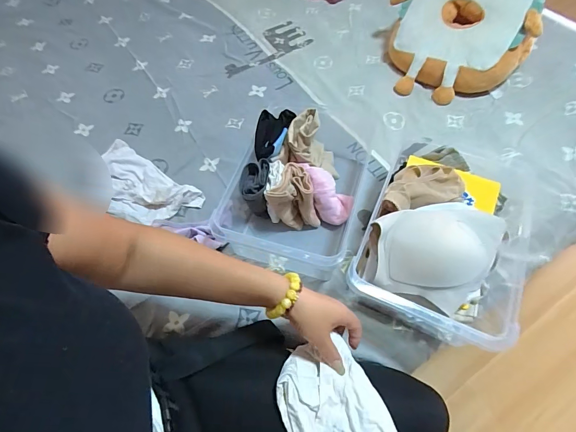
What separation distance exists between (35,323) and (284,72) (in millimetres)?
846

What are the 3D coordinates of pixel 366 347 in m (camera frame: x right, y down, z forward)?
(0.126, 0.217, 0.574)

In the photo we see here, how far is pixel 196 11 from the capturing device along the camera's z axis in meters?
1.083

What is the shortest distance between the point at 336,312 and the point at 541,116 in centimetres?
69.1

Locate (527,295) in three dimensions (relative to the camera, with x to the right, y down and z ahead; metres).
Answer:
(0.697, 0.233, 1.062)

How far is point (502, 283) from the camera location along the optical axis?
2.068ft

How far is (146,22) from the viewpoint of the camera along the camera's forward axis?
41.81 inches

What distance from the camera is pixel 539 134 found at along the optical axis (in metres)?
0.775

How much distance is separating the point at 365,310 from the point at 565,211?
1.419 ft

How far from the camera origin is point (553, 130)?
2.537ft

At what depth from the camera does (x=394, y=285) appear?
0.527 metres

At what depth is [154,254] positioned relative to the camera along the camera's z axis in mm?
396

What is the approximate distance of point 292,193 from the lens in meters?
0.617

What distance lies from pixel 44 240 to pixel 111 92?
819 mm

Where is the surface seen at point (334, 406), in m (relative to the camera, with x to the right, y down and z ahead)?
(0.057, 0.243, 0.441)

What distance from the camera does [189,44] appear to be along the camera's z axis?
38.47 inches

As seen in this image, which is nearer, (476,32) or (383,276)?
(383,276)

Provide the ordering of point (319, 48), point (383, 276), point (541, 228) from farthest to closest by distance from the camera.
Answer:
point (319, 48)
point (541, 228)
point (383, 276)

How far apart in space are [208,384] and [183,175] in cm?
47.1

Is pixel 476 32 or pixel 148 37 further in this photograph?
pixel 148 37

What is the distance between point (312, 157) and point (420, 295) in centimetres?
32.9

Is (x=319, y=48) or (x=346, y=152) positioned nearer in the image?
(x=346, y=152)

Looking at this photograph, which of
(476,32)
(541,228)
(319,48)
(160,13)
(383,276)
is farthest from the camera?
(160,13)
